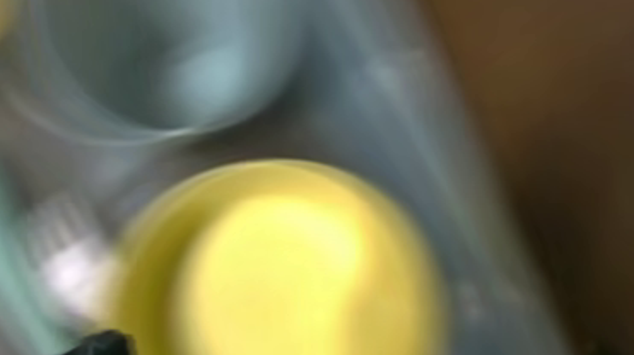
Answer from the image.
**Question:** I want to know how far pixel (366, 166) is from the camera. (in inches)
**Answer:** 11.4

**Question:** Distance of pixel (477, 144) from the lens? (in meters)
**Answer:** 0.306

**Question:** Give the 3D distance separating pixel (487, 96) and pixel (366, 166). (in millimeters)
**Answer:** 85

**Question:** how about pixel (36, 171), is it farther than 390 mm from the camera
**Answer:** no

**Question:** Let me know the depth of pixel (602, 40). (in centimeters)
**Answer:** 33.5

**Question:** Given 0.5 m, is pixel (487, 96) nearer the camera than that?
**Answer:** yes

